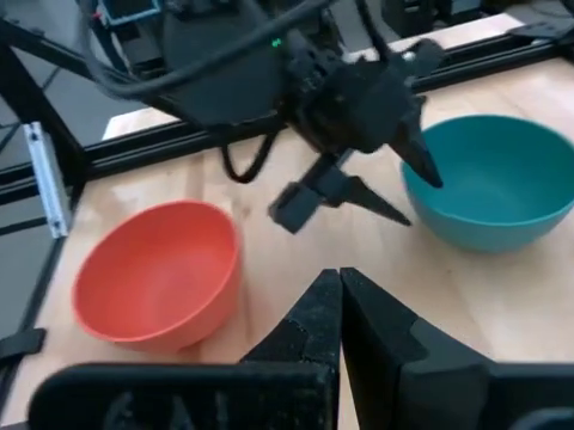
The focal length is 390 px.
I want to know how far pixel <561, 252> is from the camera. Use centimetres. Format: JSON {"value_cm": 33.1}
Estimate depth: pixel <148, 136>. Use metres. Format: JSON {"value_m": 0.599}
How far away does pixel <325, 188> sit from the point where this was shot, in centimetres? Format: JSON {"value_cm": 28.1}
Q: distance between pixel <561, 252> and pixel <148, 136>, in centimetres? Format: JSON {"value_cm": 54.8}
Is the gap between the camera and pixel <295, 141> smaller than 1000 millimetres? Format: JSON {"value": true}
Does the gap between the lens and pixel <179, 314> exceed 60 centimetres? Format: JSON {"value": false}
